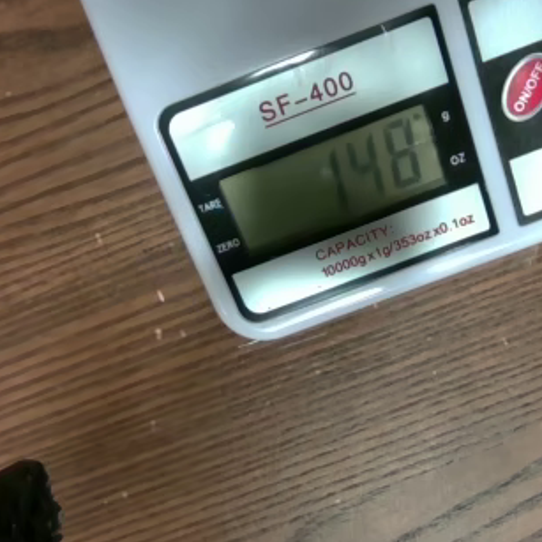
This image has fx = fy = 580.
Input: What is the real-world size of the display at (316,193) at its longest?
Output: close to 5.1 cm
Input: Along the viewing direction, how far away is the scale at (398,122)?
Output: Depth: 13.5 cm.
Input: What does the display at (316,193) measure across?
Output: About 2.1 cm across.
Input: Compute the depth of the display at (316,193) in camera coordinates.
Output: It's about 13.9 cm away.
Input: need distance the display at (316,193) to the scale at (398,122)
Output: Roughly 2.5 cm.
